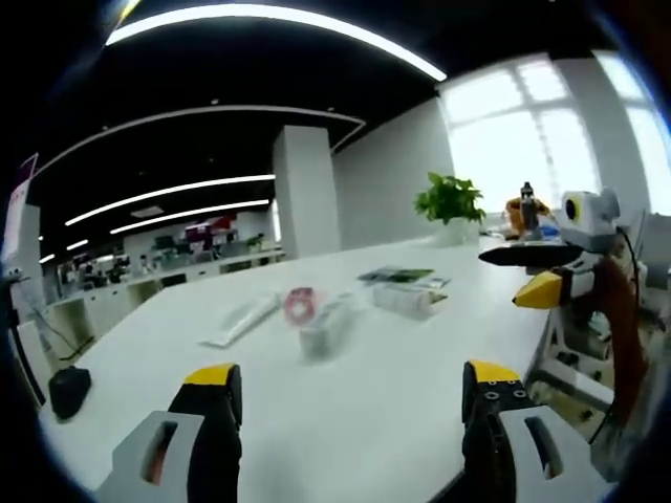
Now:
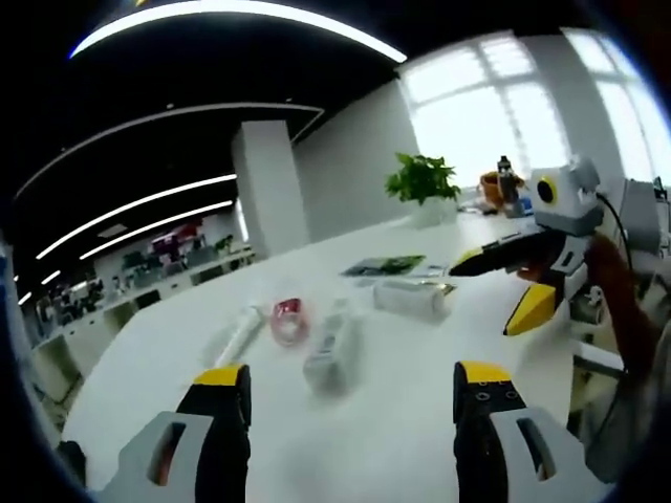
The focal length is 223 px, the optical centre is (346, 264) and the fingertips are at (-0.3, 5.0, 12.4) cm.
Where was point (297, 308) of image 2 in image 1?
[309, 295]
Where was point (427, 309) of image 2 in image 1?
[413, 308]
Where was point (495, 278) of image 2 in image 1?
[487, 292]
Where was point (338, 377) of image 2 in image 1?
[324, 344]
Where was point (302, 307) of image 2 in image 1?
[313, 295]
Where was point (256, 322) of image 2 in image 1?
[272, 306]
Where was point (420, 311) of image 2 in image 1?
[408, 309]
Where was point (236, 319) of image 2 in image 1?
[255, 299]
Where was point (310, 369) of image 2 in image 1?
[304, 334]
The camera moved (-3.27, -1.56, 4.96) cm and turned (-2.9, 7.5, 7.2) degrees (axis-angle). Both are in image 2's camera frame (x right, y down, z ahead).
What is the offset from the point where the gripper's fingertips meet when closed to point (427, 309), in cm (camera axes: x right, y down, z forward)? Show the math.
Match in image 1: (413, 308)
Lens distortion: small
With the camera's turn undone = (413, 308) rotated by (2.9, -7.5, -7.2) degrees = (386, 289)
Disparity in x = 386 − 427 = -41 px
Pixels from centre = 386 − 346 = 40 px
Depth = (focal length × move right − pixels from centre × move ahead) / disparity = (223 × (-3.27) − 40 × 4.96) / (-41) = (-729.21 − 198.4) / (-41) = -927.61 / (-41) = 22.6 cm
Right of the camera ≈ 8.7 cm
Down from the camera ≈ 4.8 cm
Offset = (right, down, depth) − fingertips = (8.7, 4.8, 22.6) − (-0.3, 5.0, 12.4) = (9.0, -0.2, 10.2) cm
Would closing now pinch that exact spot? no
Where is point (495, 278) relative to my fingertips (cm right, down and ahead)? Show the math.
Match in image 1: (487, 292)
Lens distortion: large, but it mostly cancels out here
With the camera's turn undone = (487, 292) rotated by (2.9, -7.5, -7.2) degrees = (450, 264)
Disparity in x = 450 − 495 = -45 px
Pixels from centre = 450 − 346 = 104 px
Depth = (focal length × move right − pixels from centre × move ahead) / disparity = (223 × (-3.27) − 104 × 4.96) / (-45) = (-729.21 − 515.84) / (-45) = -1245.05 / (-45) = 27.7 cm
Right of the camera ≈ 22.2 cm
Down from the camera ≈ 2.0 cm
Offset = (right, down, depth) − fingertips = (22.2, 2.0, 27.7) − (-0.3, 5.0, 12.4) = (22.5, -3.0, 15.3) cm
Would closing now pinch that exact spot? no
